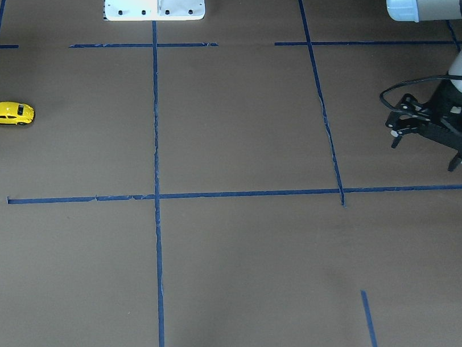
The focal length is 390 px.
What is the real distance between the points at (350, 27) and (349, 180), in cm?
44.2
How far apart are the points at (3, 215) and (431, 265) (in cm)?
87.8
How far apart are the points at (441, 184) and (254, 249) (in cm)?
45.5
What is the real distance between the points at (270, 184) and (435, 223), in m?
0.358
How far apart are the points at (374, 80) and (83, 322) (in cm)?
85.6
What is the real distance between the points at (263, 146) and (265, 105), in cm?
10.9
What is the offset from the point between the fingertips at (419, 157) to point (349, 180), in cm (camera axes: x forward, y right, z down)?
20.3, -3.4, 5.5
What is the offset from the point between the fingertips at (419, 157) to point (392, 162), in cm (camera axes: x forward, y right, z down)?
21.6, 7.0, 1.6
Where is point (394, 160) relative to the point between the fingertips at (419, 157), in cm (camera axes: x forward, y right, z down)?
21.9, 7.5, 1.1
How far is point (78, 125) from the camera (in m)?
0.896
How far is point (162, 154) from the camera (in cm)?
87.5
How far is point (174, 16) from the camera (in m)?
1.023
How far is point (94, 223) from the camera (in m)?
0.808
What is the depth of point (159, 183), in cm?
84.5
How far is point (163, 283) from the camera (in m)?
0.763
